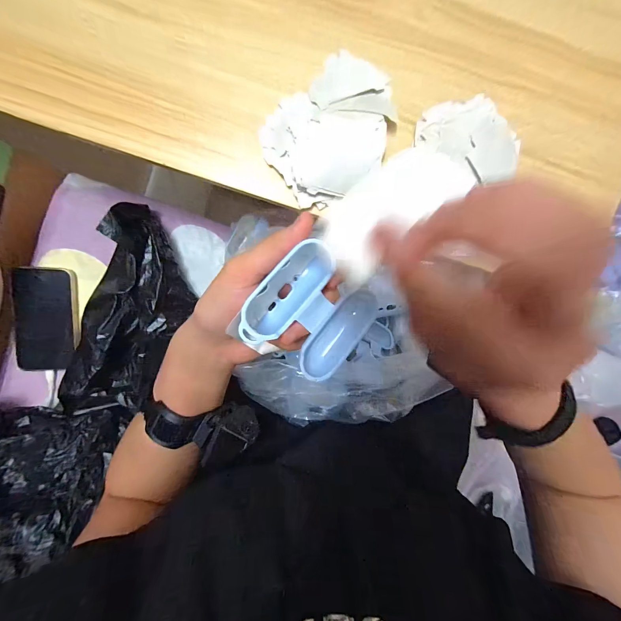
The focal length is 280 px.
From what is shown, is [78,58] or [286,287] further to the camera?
[78,58]

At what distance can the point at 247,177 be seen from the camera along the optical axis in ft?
0.899

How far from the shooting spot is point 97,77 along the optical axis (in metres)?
0.263

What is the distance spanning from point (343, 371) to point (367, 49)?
32.3cm

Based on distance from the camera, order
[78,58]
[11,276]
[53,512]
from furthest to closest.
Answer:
[11,276] > [53,512] > [78,58]

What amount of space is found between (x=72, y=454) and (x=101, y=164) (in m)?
0.452

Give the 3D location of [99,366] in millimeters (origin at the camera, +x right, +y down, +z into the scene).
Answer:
(-283, 76, 382)

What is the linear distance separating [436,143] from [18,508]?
616 mm

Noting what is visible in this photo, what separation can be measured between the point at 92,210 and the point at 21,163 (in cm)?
9.6

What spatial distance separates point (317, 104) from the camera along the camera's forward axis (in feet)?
0.852

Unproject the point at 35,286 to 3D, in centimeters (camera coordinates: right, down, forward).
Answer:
(-39.3, -3.4, 40.7)

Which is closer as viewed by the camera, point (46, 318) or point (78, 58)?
point (78, 58)

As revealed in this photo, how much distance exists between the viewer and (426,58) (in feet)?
0.919

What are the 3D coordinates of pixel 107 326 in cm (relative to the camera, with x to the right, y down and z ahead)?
(-27.6, 2.2, 38.6)

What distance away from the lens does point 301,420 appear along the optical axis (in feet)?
1.040

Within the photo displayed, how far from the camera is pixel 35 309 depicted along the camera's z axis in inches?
16.32

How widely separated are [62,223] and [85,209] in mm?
40

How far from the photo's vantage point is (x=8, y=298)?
39.7cm

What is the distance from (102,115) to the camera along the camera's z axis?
26.1 centimetres

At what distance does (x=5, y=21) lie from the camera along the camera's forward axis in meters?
0.256

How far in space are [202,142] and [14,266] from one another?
0.339 metres

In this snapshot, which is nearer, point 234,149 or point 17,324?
point 234,149

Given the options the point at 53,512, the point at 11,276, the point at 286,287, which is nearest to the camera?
the point at 286,287
